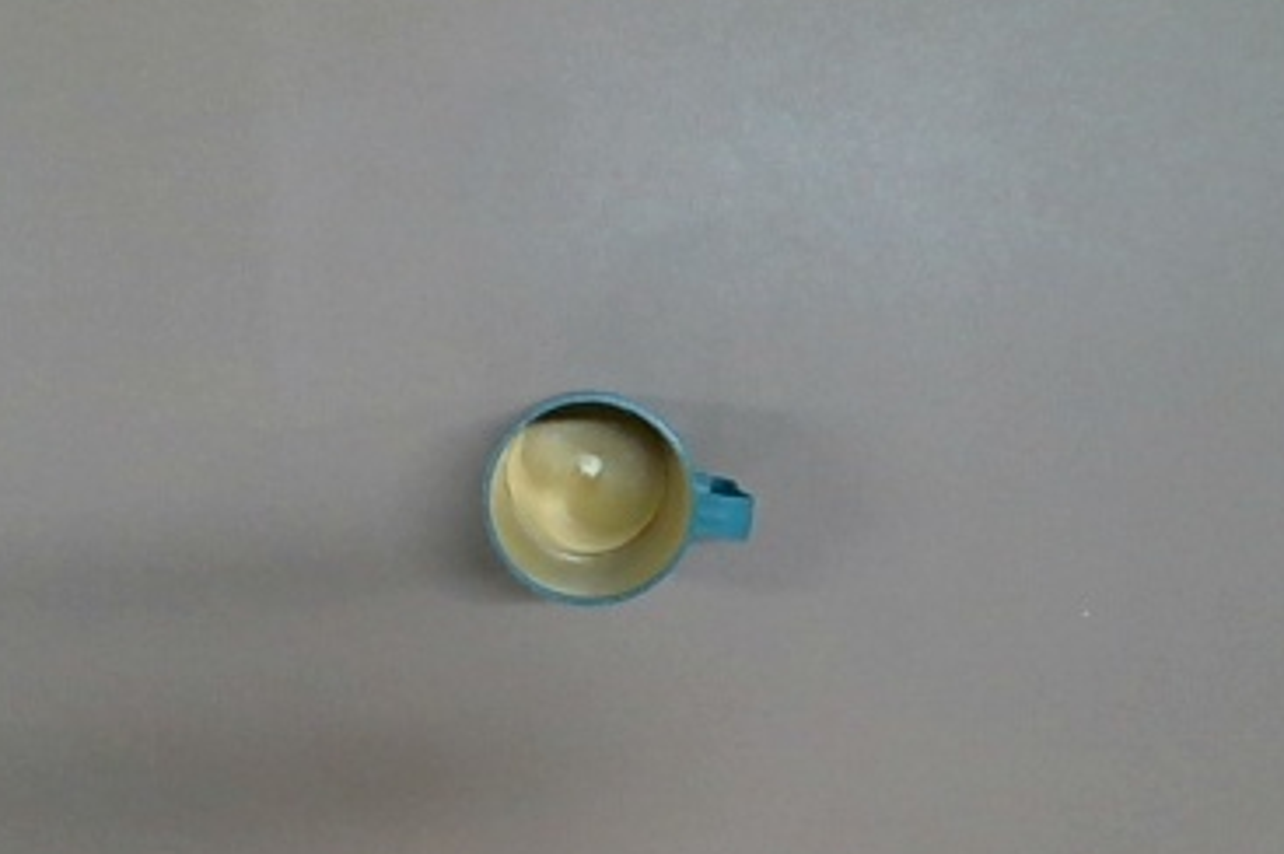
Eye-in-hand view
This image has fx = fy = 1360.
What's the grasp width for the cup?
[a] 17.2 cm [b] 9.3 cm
b
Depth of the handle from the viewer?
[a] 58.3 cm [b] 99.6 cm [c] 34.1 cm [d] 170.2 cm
a
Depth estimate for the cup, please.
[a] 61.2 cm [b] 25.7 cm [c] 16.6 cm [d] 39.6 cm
a
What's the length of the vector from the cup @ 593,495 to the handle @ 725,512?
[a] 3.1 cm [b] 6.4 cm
b
